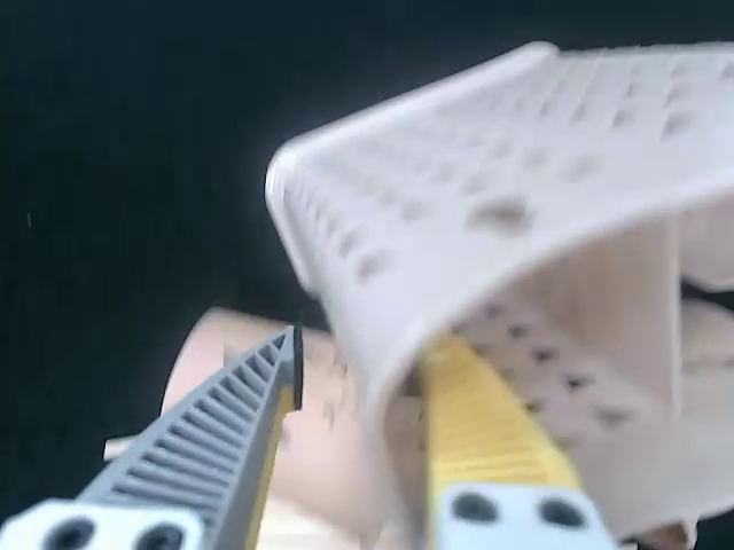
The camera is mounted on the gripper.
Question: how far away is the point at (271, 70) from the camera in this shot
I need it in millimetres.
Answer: 244 millimetres

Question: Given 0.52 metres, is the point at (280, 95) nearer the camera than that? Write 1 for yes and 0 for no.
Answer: 1

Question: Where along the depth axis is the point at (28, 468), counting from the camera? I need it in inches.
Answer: 9.0 inches

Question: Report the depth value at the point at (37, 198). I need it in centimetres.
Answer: 23.2 centimetres

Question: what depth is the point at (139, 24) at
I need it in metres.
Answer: 0.237 metres

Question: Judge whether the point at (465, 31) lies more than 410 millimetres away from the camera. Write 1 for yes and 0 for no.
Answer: 0

